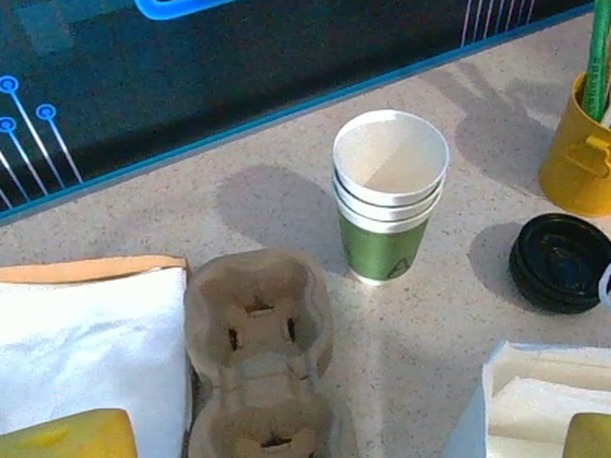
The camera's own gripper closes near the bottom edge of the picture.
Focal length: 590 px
(1) Robot, how far are your fingertips from the brown pulp cup carrier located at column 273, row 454? Roughly is fine.
Solution: roughly 34cm
